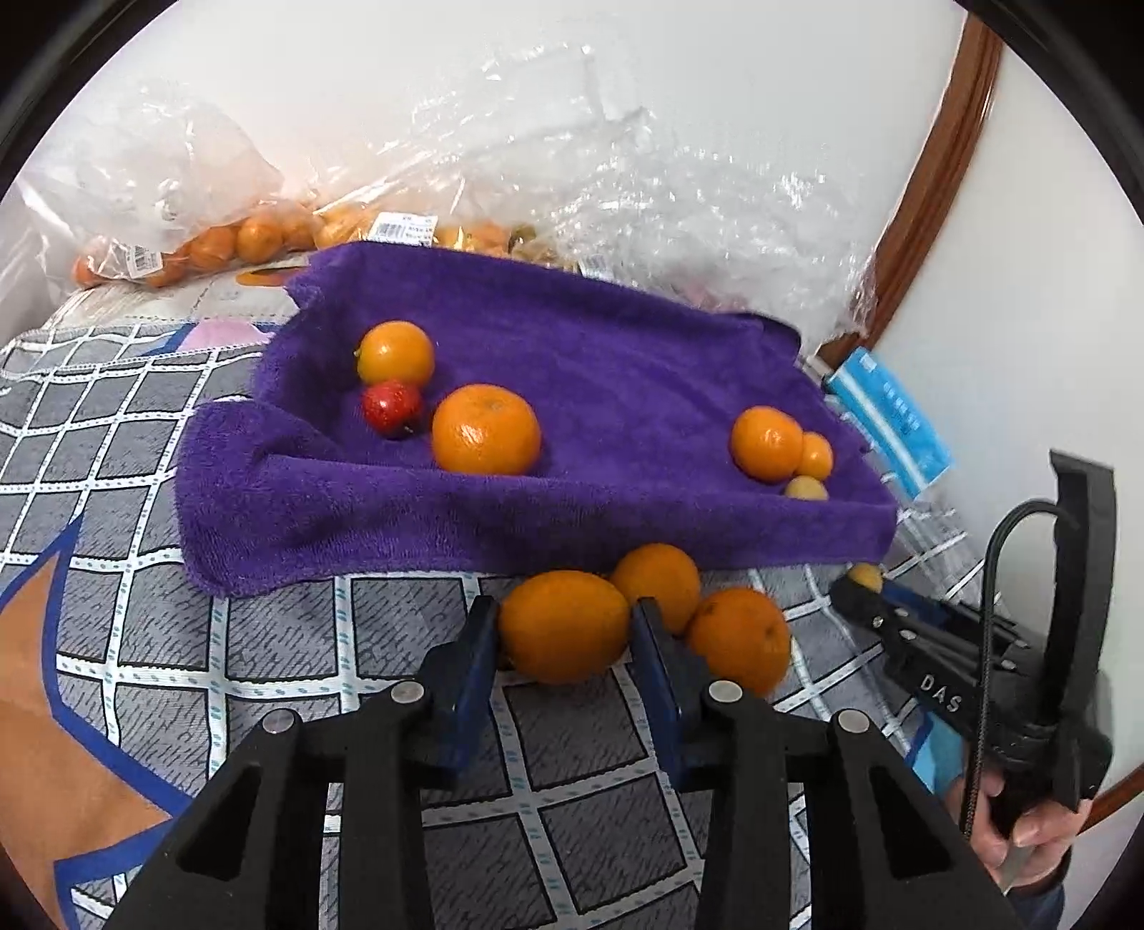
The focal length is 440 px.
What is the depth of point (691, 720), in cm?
6.9
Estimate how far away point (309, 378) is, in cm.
13.8
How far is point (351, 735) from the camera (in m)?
0.060
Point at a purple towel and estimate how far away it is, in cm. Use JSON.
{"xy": [637, 385], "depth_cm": 26.1}
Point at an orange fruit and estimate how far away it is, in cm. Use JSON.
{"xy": [562, 624], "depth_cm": 10.3}
